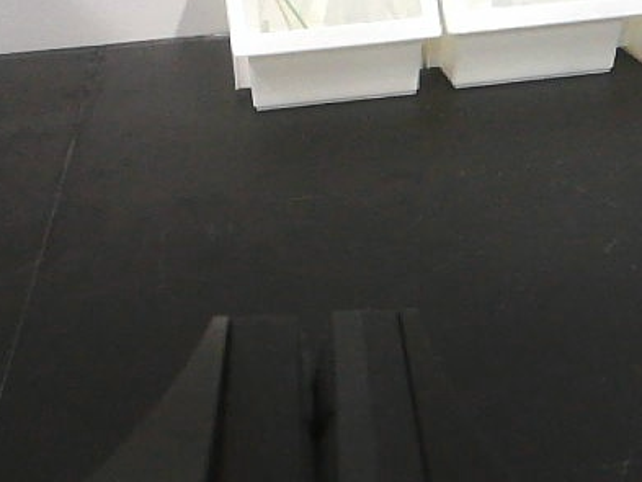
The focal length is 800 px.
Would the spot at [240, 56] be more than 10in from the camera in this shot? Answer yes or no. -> yes
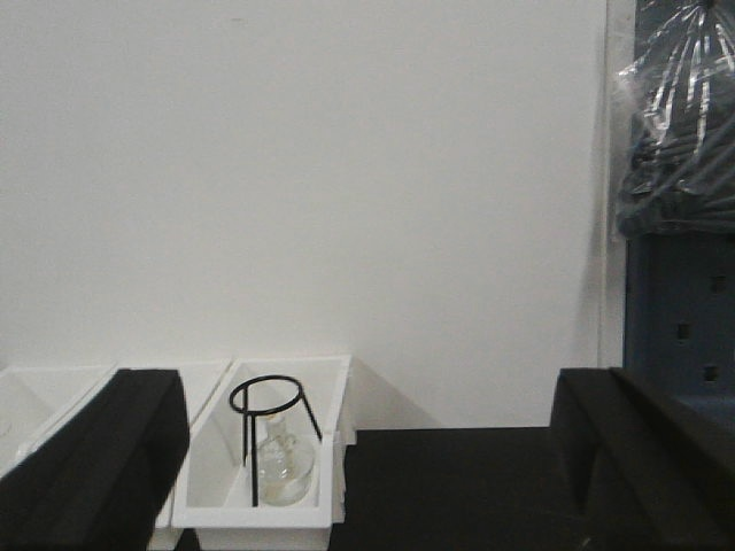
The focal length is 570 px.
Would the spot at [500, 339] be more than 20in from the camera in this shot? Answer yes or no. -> yes
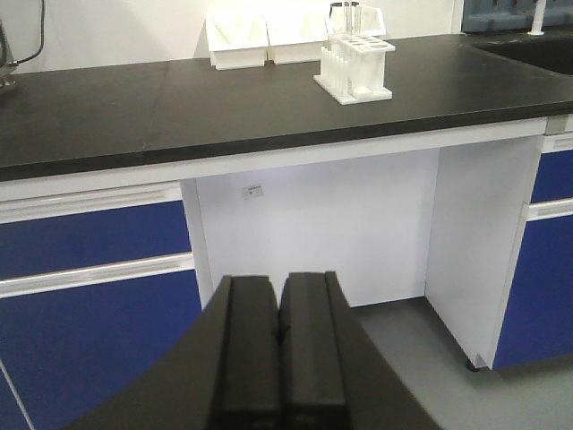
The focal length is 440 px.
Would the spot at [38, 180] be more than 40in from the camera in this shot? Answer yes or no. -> no
